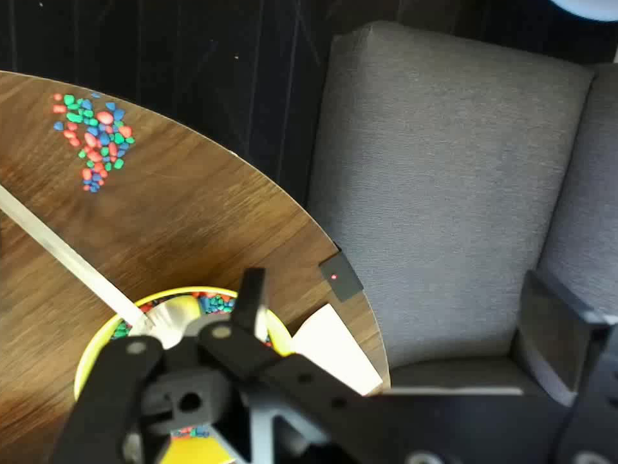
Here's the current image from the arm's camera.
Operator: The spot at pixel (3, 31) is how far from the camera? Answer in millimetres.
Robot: 1226
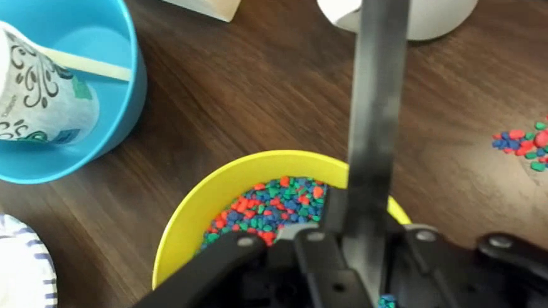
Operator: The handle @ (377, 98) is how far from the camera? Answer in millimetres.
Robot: 138
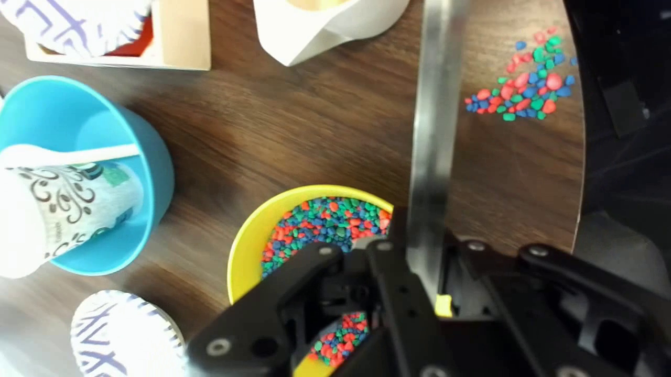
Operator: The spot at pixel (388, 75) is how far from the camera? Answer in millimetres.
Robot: 302
